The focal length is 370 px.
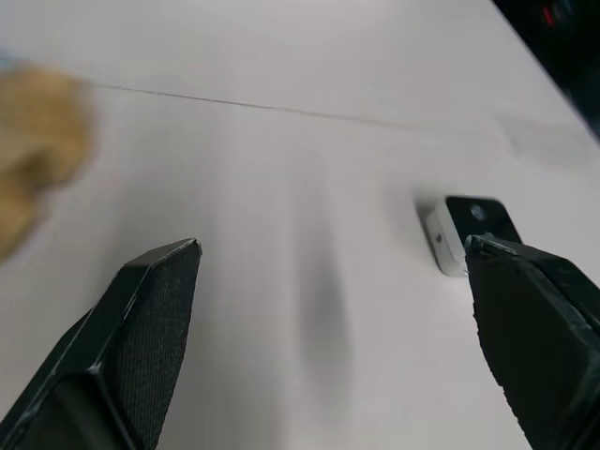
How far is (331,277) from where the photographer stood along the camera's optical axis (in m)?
0.201

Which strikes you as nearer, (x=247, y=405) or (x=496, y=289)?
(x=496, y=289)

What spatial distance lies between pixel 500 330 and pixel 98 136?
0.719 ft

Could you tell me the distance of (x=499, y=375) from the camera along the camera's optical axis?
8.0 cm

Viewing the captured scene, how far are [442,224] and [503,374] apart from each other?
155 millimetres

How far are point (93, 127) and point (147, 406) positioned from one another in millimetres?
196

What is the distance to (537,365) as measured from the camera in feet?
0.220

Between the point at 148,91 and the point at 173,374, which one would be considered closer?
the point at 173,374

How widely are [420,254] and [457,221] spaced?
1.16 inches

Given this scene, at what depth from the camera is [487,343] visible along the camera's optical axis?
8.6 cm

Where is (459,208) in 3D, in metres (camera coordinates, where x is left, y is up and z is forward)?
(-0.101, 0.010, 0.229)

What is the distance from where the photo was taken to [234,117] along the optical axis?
0.259m

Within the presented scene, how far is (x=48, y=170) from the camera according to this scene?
160 millimetres

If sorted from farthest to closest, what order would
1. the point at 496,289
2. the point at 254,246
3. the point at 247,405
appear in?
the point at 254,246
the point at 247,405
the point at 496,289

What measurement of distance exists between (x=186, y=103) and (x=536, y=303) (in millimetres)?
241

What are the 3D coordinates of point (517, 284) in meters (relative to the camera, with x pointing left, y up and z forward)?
(-0.045, -0.012, 0.074)

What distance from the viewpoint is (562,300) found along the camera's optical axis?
64 millimetres

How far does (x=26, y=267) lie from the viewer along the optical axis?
161 millimetres

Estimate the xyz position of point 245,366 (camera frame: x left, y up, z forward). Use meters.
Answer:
(0.022, -0.061, 0.160)

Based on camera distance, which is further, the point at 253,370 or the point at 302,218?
the point at 302,218

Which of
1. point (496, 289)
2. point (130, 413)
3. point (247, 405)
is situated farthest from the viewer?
point (247, 405)

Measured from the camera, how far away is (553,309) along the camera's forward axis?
0.208 feet

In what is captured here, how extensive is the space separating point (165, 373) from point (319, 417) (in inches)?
4.10
